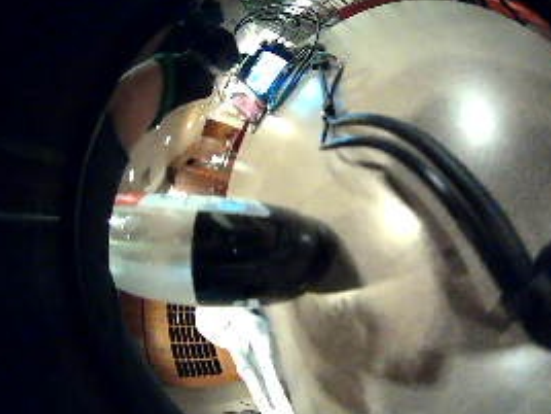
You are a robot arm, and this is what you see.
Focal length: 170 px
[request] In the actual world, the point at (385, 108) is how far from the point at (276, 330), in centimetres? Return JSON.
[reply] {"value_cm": 20.9}
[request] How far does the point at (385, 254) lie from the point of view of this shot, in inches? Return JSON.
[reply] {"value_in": 2.4}
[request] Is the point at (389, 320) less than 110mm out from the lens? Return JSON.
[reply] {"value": true}
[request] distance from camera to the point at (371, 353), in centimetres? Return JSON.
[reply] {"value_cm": 5.3}
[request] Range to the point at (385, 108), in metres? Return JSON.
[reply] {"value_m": 0.075}
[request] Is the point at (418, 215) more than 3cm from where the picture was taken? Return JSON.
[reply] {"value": true}
